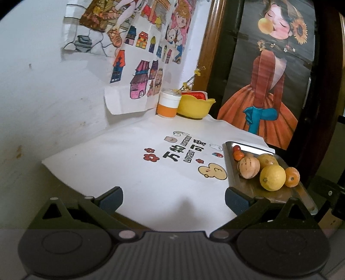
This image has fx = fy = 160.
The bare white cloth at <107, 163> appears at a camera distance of 247 mm.
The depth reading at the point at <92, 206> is 79 mm.
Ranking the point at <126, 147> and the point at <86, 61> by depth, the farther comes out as the point at <126, 147>.
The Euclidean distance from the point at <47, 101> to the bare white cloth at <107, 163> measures 146 mm.
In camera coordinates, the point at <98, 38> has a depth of 221 mm.
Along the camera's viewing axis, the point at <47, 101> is 179 mm out.
